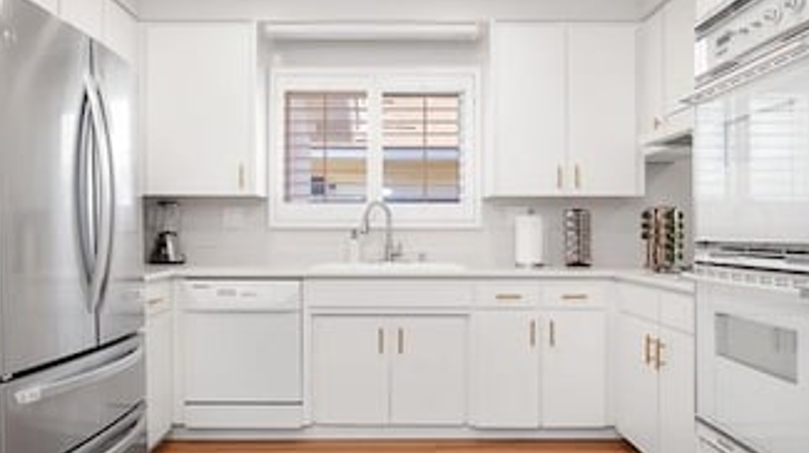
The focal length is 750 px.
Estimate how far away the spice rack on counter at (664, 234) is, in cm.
396.3
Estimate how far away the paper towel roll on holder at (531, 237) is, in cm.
439.1
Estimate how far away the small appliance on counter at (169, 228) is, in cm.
450.4
